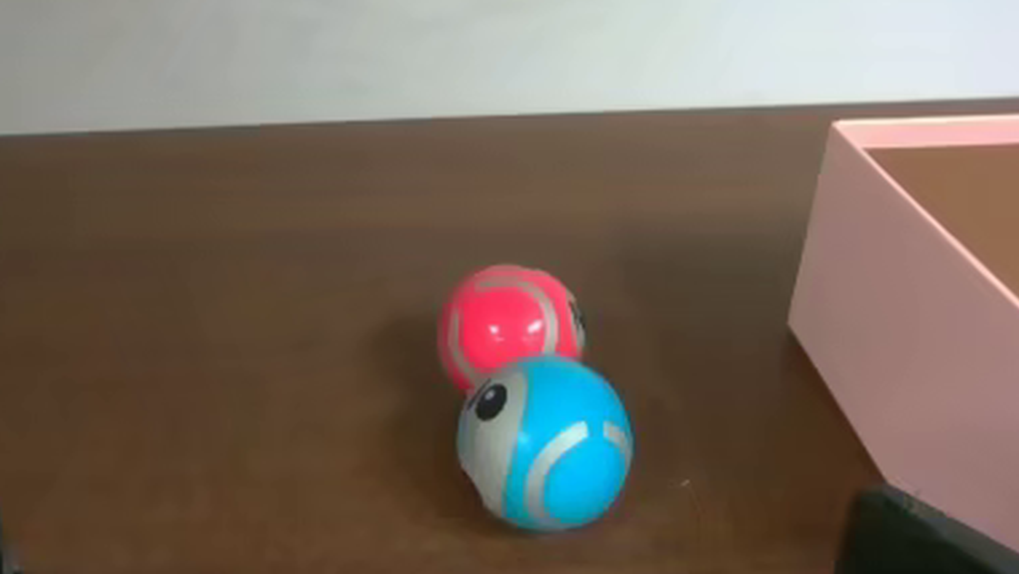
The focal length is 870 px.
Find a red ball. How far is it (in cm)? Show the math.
Location: (510, 317)
Edges: (439, 339), (573, 300)
Span in the image = sqrt((573 - 439)**2 + (339 - 300)**2) = 140 px
True span ~ 5.5 cm
Distance from the camera = focal length * true span / span in the image = 870 * 5.5 / 140 = 34.2 cm
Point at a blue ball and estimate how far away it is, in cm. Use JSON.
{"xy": [545, 446], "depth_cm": 27.4}
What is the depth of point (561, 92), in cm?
62.3
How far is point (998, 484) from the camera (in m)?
0.25
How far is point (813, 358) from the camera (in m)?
0.37
